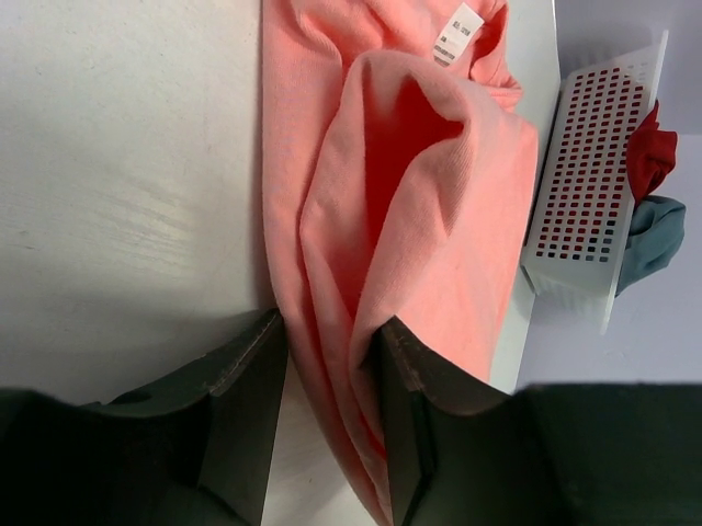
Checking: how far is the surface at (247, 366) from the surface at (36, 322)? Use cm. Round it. 4 centimetres
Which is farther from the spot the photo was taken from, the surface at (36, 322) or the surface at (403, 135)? the surface at (403, 135)
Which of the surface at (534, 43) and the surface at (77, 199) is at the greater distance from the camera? the surface at (534, 43)
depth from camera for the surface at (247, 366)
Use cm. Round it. 9 centimetres
